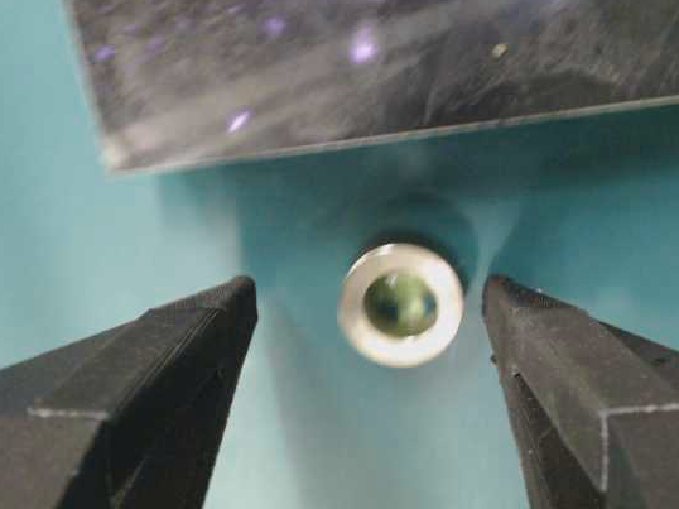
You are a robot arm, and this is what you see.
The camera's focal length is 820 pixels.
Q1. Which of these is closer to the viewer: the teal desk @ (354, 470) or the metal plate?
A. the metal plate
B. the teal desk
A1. A

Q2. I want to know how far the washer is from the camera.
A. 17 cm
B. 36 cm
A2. A

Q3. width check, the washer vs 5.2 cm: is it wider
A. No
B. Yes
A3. A

